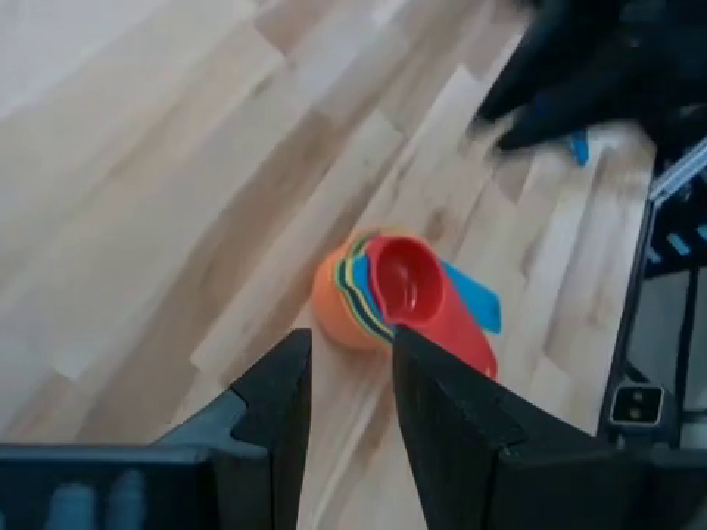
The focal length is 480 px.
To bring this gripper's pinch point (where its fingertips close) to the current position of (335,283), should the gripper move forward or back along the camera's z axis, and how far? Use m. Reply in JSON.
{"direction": "forward", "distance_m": 0.199}

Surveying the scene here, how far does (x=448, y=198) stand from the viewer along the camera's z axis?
1.504 feet

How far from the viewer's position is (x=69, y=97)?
29.5 cm

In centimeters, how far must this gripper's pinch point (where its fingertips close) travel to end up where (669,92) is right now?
16.9

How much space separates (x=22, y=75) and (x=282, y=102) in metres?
0.182

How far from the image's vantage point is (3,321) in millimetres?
244

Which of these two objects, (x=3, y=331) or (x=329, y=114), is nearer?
(x=3, y=331)

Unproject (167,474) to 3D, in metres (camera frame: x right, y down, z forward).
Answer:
(-0.014, 0.016, 0.034)

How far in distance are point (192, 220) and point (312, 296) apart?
10.1 centimetres

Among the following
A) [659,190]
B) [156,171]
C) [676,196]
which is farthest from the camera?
[676,196]

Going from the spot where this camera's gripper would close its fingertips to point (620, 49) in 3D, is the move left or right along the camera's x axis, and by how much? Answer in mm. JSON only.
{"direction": "right", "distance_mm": 98}

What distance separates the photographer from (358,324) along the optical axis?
0.307m

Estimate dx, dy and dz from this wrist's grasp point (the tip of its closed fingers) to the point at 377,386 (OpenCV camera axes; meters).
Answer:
(0.016, 0.072, 0.252)

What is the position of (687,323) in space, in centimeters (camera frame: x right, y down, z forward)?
(154.9, 27.3, 233.5)

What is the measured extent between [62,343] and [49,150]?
4.73 inches

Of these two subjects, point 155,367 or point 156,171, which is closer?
point 155,367

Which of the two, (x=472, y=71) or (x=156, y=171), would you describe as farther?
(x=472, y=71)

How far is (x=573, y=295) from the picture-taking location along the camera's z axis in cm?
51.9

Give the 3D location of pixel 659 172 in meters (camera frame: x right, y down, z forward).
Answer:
(0.425, -0.128, 0.698)

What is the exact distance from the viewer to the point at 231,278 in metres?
0.322

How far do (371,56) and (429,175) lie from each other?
127 millimetres

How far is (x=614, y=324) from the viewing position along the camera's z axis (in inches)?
21.40

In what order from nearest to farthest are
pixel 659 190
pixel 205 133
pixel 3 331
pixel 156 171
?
pixel 3 331 → pixel 156 171 → pixel 205 133 → pixel 659 190

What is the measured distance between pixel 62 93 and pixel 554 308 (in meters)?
0.466

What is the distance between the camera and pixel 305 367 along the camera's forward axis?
8.7 centimetres

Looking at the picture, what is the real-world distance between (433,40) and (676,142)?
1.345 ft

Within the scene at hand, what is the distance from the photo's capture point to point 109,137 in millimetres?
302
